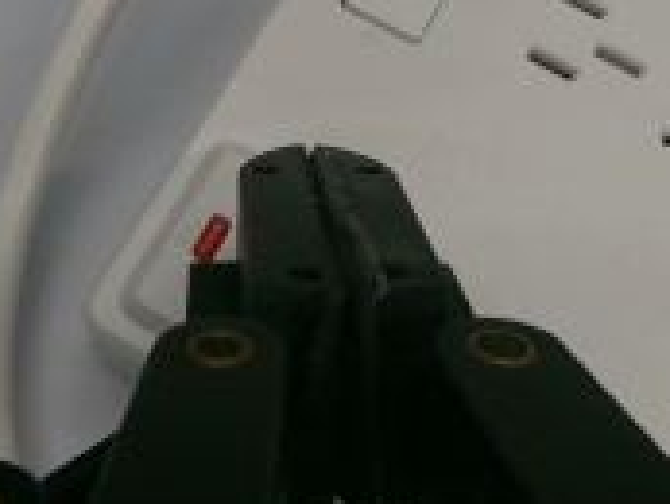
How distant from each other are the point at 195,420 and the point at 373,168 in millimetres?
43

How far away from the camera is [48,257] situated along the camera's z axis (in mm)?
137

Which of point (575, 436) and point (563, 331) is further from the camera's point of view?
point (563, 331)

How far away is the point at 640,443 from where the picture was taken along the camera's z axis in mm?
68

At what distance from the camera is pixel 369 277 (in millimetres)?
82

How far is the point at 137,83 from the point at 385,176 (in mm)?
69

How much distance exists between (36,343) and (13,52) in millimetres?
53

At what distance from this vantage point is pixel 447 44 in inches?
5.20

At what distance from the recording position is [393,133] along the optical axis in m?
0.13

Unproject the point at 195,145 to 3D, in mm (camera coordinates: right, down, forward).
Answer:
(-21, -16, 121)

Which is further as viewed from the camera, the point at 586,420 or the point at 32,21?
the point at 32,21

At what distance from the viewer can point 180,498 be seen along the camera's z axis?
59 mm

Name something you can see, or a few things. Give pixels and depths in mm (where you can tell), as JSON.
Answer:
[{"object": "switch", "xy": [180, 261]}, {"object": "power strip", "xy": [594, 137], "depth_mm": 132}]

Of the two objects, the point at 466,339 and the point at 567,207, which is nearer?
the point at 466,339

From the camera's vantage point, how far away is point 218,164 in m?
0.12

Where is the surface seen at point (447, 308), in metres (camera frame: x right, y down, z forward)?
(0.011, 0.005, 0.084)

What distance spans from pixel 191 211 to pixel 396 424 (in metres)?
0.05

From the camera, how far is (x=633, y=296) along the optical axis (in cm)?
12.6
